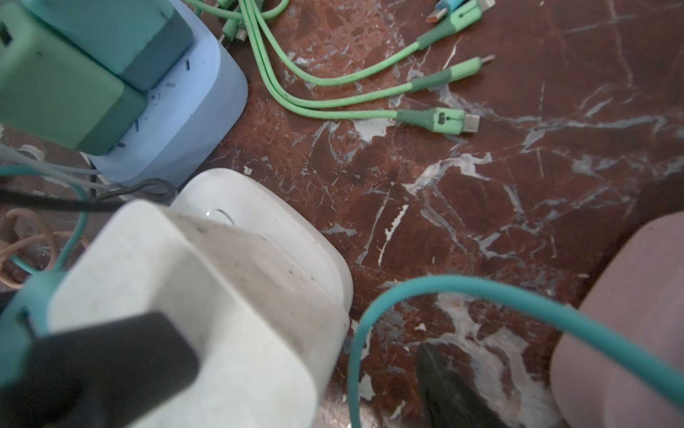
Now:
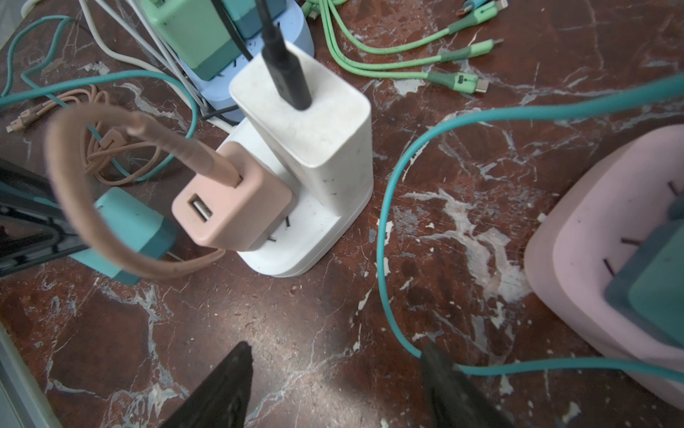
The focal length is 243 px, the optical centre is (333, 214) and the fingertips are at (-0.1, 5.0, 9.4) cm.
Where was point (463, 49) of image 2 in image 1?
[440, 73]
